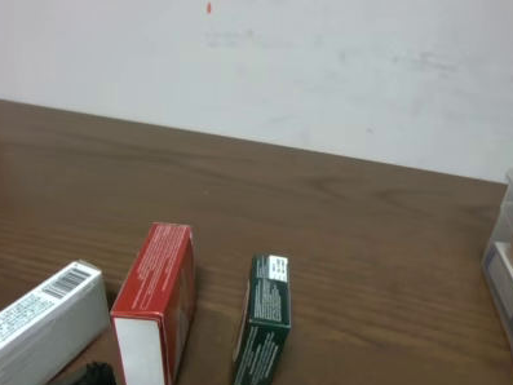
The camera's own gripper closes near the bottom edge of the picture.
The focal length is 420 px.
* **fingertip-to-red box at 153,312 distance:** 151 millimeters
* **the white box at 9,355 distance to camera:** 221 millimeters
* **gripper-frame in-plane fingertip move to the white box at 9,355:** 158 millimeters to the left, 84 millimeters down
